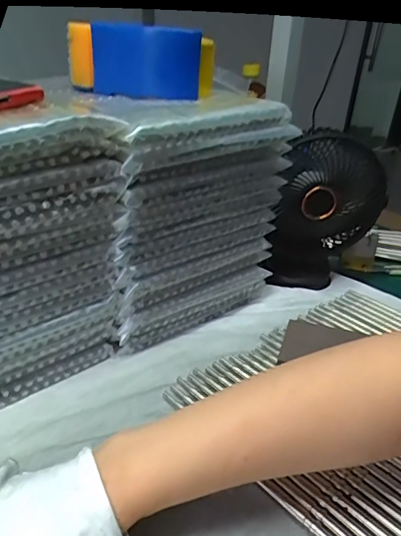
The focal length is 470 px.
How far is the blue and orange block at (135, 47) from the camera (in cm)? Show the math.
Endpoints: (68, 57), (213, 65)
True size ≈ 14.0 cm
Apparent size = √((213 − 68)² + (65 − 57)²) = 145 px
Depth = focal length × true size ÷ apparent size = 470 × 14.0 ÷ 145 = 45.4 cm
